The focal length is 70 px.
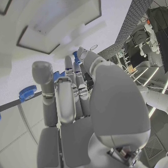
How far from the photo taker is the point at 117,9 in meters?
0.070

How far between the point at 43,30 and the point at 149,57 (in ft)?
12.445

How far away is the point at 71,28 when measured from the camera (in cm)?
6.6

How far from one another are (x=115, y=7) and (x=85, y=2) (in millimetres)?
64

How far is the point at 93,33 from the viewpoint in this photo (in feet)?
0.360

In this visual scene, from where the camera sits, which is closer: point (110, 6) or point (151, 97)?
point (110, 6)

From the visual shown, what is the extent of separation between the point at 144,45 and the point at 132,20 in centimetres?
250.8

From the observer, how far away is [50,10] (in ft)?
0.117

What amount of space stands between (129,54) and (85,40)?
2.736 meters

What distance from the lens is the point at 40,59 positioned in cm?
9.1

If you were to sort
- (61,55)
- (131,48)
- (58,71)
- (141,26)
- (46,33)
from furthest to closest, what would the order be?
(131,48) → (141,26) → (58,71) → (61,55) → (46,33)

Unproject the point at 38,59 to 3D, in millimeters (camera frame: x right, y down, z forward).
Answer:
(-69, -28, 89)

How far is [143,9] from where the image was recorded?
77 mm

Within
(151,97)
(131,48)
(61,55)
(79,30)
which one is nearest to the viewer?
(79,30)

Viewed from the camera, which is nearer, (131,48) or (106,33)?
(106,33)

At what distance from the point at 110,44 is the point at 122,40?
0.111m

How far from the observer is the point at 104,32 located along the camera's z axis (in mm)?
125

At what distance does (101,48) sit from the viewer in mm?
219

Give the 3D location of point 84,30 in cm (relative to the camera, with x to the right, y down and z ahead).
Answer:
(-0.2, -6.1, 8.4)

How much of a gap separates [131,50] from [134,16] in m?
2.666

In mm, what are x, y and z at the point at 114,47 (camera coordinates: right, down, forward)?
(153, -152, 307)

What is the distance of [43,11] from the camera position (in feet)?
0.112

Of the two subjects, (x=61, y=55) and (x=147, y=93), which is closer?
(x=61, y=55)
